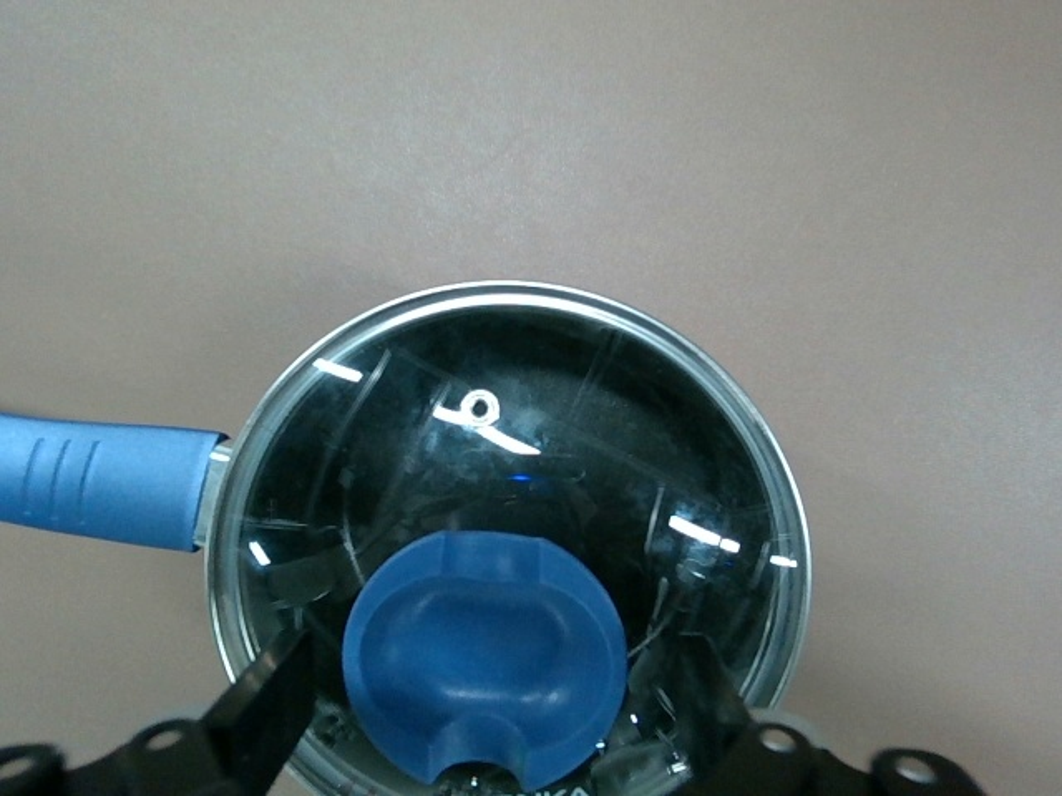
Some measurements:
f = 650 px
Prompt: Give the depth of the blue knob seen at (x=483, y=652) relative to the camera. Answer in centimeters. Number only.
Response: 13.9

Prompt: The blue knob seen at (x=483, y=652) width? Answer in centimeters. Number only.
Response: 6.1

